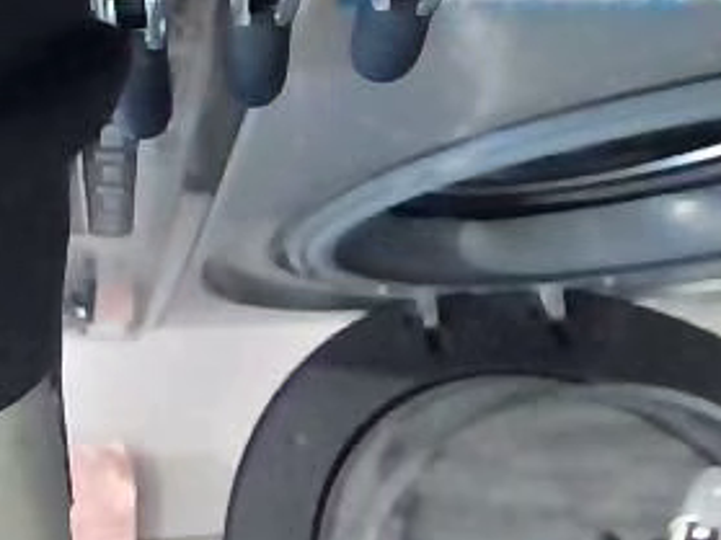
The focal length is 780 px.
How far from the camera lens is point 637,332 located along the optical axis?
21.70 inches

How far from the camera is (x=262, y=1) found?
0.545 ft

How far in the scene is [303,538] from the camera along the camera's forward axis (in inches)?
18.20

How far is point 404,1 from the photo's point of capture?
0.165 m

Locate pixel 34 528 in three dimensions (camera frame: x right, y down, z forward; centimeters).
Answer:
(-3.6, 2.9, 8.2)

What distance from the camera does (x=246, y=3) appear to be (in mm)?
167

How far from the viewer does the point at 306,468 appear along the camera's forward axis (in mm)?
471

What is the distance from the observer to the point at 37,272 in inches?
2.52

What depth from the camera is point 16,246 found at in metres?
0.060

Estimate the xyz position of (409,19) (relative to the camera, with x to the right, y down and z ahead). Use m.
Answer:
(0.010, -0.053, 0.170)

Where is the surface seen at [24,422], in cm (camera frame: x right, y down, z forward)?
(-3.2, 1.5, 7.0)

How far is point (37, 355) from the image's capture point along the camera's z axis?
0.068 meters
